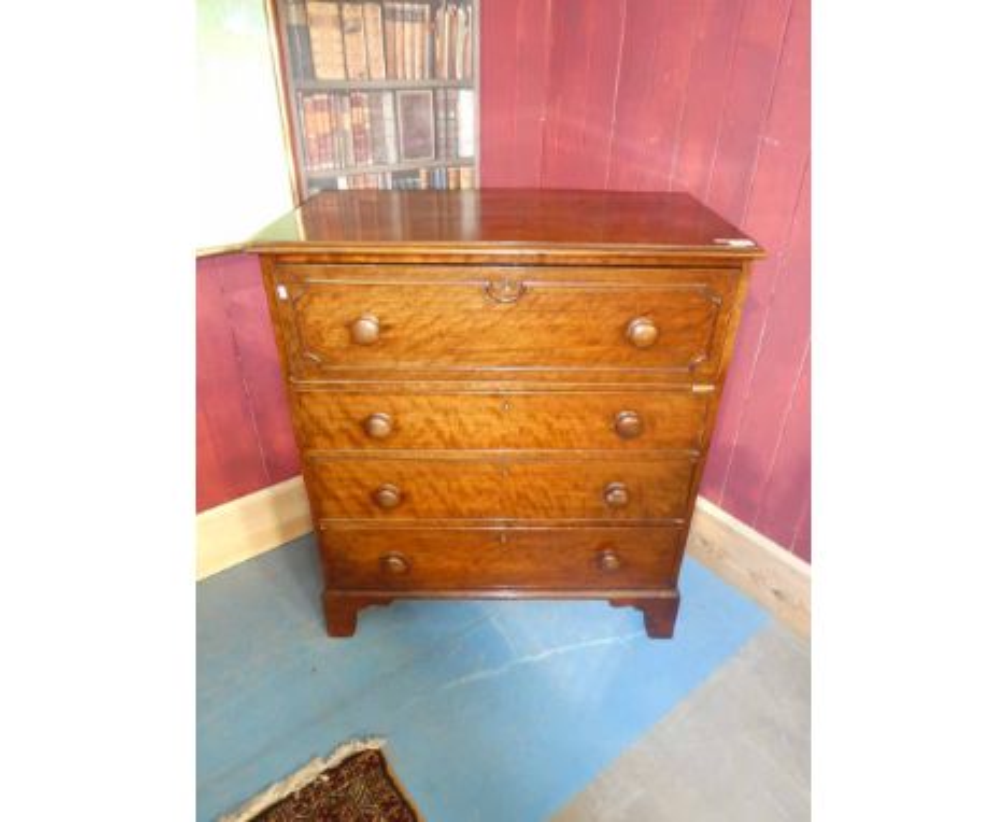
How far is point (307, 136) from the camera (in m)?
1.606
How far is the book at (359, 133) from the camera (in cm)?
168.0
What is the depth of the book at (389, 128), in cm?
171.9
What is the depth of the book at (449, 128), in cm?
182.7
